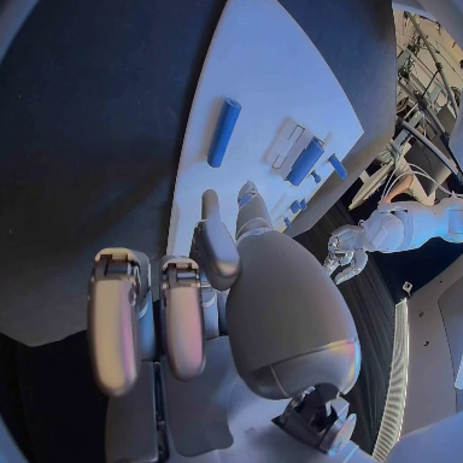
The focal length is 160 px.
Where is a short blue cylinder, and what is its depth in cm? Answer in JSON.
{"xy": [306, 160], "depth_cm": 19.8}
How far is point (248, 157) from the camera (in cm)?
18.0
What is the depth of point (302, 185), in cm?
31.2
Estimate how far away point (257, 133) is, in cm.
15.7
